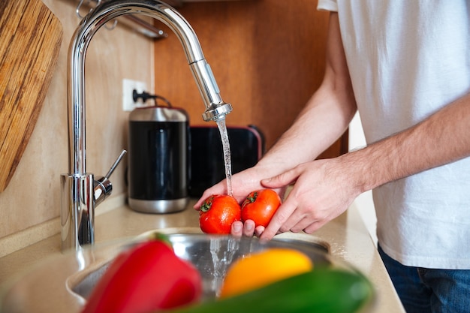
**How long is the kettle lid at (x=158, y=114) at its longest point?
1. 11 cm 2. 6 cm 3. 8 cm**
1

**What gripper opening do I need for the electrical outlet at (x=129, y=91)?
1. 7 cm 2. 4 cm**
1

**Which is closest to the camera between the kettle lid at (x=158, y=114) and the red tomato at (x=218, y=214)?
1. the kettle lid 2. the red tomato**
2

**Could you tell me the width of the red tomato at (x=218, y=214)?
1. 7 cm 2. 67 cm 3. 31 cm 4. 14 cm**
1

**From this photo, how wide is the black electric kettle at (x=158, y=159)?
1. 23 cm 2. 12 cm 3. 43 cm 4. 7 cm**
2

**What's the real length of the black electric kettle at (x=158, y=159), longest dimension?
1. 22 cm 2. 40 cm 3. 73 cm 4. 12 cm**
1

